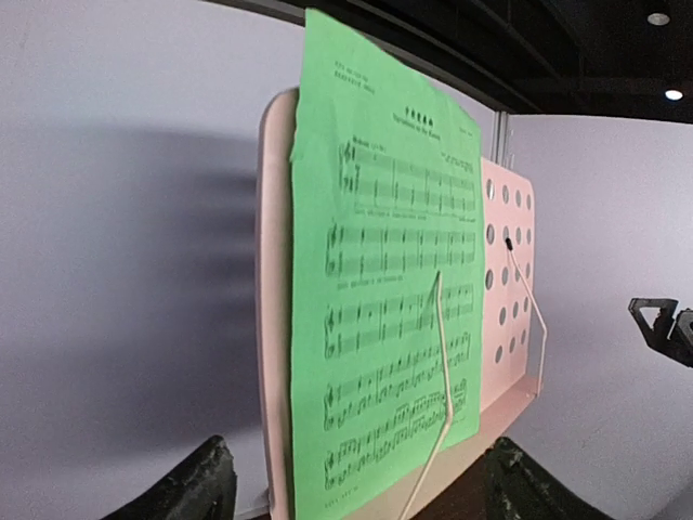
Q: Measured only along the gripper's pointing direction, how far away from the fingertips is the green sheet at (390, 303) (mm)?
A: Around 130mm forward.
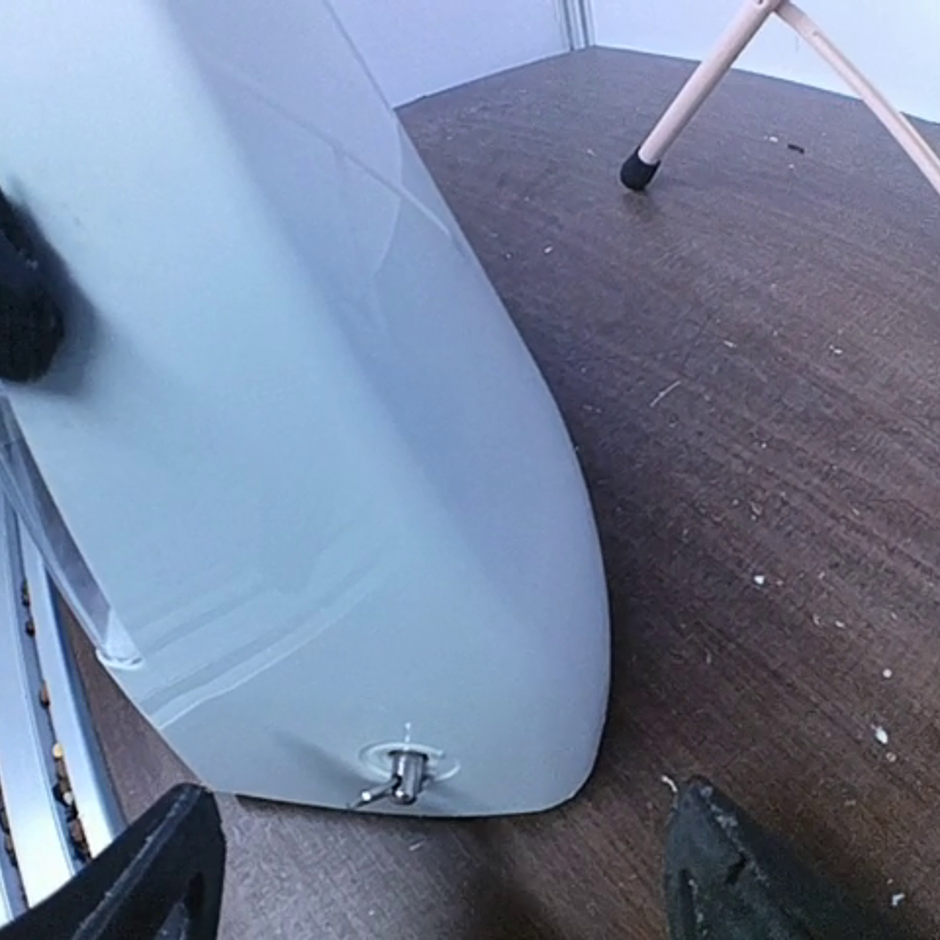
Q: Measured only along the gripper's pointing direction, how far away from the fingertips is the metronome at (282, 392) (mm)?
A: Around 10mm forward.
